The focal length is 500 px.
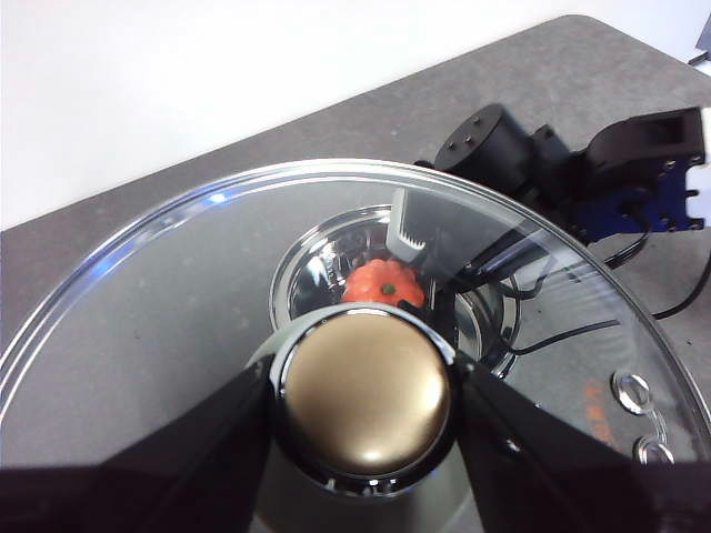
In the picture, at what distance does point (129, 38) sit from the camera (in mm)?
668

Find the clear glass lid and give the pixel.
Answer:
(168, 322)

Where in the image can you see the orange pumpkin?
[383, 283]

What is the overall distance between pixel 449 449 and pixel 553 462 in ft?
0.110

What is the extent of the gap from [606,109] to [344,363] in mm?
944

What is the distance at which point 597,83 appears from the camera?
0.949m

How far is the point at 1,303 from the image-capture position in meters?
0.666

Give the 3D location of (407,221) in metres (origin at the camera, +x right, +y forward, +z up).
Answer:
(0.019, 0.221, 0.020)

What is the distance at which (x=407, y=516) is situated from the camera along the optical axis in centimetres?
12.5

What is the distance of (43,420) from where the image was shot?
0.175 m

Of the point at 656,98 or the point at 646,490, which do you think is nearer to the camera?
the point at 646,490

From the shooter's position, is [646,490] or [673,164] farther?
[673,164]

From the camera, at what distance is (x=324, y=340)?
0.112 metres

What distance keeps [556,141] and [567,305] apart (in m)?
0.186

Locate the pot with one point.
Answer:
[317,250]

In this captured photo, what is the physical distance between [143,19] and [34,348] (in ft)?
2.069

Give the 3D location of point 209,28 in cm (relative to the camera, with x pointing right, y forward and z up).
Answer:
(-22.0, 72.2, 34.0)

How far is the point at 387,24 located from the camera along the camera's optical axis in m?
0.894

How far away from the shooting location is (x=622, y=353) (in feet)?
0.637

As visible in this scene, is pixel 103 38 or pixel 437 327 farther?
pixel 103 38
